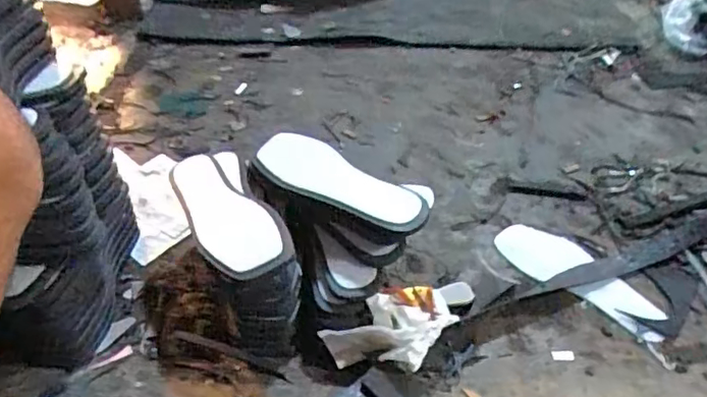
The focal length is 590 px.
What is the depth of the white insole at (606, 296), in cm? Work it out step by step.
Endpoints: (500, 231), (662, 320)
Actual size ≈ 25.1 cm
Size in pixels = √((662 − 500)² + (320 − 231)²) = 185 px
Distance = focal length × actual size ÷ size in pixels = 590 × 25.1 ÷ 185 = 80.0 cm
